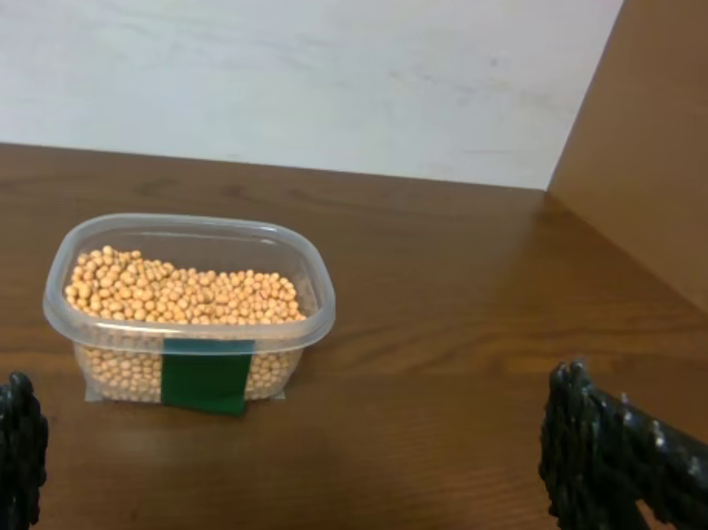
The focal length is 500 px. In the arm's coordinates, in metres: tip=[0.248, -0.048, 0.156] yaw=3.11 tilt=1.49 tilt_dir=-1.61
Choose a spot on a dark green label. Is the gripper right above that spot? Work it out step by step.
Dark green label: pixel (204, 379)
Where the gripper would land: below the picture
Offset right in the picture ≈ -0.028 m
Offset up in the picture ≈ 0.140 m
Picture right, in the arm's axes = (cos(yaw), sin(yaw)) = (cos(3.11), sin(3.11)) = (-1.000, 0.032)
Picture up, in the arm's axes = (-sin(yaw), cos(yaw)) = (-0.032, -1.000)
Move = offset right · picture right + offset up · picture up = -0.028 · (-1.000, 0.032) + 0.140 · (-0.032, -1.000) = (0.024, -0.141) m
Target = tip + move = (0.248, -0.048) + (0.024, -0.141) = (0.272, -0.189) m
Length of the move = √(0.024² + (-0.141)²) = 0.143 m
Lined up (within 0.02 m)? 0.143 ≥ 0.02, so no
